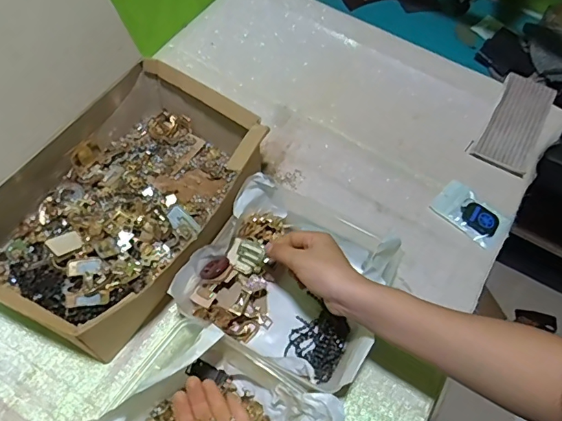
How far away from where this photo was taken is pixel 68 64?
540mm

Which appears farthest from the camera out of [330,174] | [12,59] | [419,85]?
[419,85]

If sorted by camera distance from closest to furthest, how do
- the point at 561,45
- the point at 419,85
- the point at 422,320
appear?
the point at 422,320
the point at 419,85
the point at 561,45

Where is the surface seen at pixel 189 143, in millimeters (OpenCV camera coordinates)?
(-130, -95, 655)

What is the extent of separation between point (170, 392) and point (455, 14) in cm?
104.7

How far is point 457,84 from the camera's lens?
74.7 centimetres

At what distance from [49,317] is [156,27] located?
0.470 meters

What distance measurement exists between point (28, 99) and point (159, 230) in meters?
0.202

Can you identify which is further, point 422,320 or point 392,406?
point 392,406

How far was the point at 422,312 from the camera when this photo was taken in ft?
1.360

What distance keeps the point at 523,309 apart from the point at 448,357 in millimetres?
1073

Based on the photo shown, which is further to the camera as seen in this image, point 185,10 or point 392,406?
point 185,10

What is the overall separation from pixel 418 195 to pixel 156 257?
1.198ft

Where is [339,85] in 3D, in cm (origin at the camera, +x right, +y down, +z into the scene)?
(9.4, -19.9, 73.7)

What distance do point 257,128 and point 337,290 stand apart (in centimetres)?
22.6

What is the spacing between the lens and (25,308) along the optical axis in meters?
0.443

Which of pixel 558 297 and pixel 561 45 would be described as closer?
pixel 561 45

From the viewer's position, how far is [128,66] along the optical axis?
590 millimetres

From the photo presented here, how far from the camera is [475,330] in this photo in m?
0.397

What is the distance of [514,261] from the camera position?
1330mm

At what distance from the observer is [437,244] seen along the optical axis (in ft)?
2.015

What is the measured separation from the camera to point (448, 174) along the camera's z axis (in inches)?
27.21

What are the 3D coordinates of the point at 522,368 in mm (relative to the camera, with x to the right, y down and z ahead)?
(197, 129, 373)
